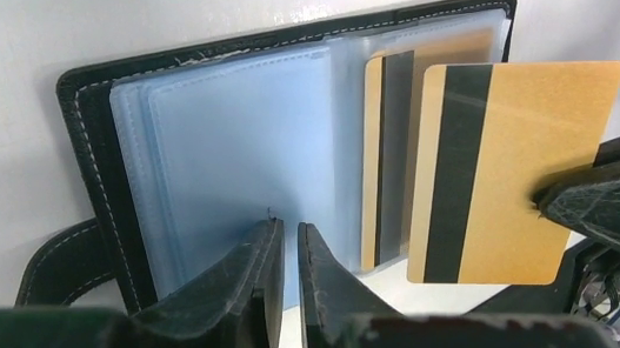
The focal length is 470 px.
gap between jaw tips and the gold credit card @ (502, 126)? 73 mm from the fingertips.
